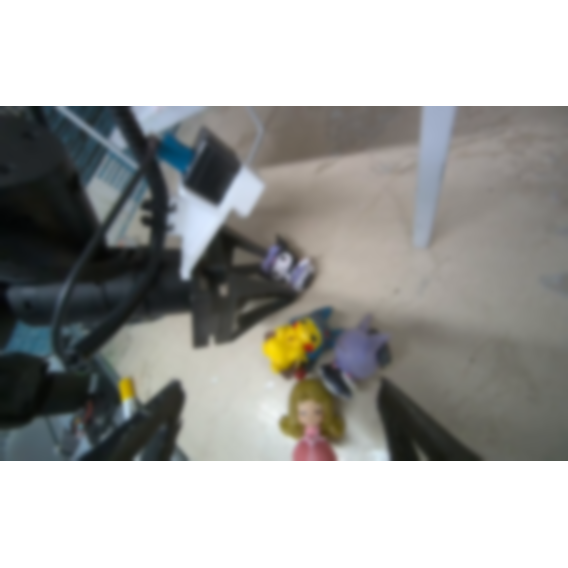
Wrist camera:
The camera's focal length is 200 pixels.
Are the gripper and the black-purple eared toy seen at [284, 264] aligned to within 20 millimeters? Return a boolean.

True

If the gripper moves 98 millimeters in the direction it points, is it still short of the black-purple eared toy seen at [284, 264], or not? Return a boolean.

True

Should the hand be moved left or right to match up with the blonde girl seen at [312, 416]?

Right

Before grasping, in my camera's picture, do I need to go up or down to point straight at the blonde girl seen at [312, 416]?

Down

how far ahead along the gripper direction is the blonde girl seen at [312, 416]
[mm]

29 millimeters

